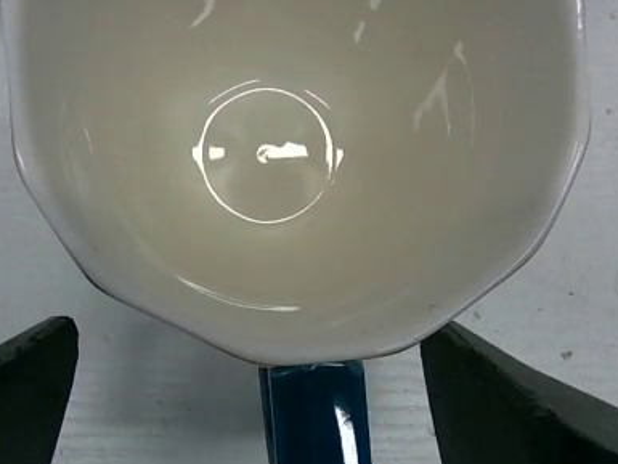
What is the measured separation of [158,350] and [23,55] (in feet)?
0.41

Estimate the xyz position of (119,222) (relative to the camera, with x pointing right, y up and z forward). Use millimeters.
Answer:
(-28, 1, 93)

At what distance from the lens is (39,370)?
4.93 inches

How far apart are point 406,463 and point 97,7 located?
0.16 meters

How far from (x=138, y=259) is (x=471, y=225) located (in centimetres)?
5.1

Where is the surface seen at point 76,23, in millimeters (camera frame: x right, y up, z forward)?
(-34, 31, 91)

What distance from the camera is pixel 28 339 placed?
12.4cm

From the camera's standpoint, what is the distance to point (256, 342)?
8.7 centimetres

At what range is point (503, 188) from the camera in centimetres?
9.6

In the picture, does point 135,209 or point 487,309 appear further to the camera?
point 487,309

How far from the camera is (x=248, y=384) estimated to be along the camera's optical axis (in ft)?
0.64

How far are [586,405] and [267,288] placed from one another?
0.167 feet

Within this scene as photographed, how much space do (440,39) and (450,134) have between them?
0.053 feet

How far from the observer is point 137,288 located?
8.5 cm

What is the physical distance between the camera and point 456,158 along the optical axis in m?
0.11

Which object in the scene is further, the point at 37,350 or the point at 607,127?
the point at 607,127

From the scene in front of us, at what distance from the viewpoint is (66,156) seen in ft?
0.29

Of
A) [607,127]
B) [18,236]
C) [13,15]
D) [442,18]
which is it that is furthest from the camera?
[607,127]

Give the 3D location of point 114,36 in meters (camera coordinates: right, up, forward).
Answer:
(-0.031, 0.031, 0.099)

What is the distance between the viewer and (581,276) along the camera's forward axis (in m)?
0.21

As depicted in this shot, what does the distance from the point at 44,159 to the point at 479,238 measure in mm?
64

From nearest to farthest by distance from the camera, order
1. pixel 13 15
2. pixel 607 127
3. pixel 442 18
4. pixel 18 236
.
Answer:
pixel 13 15, pixel 442 18, pixel 18 236, pixel 607 127

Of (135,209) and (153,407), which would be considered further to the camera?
(153,407)
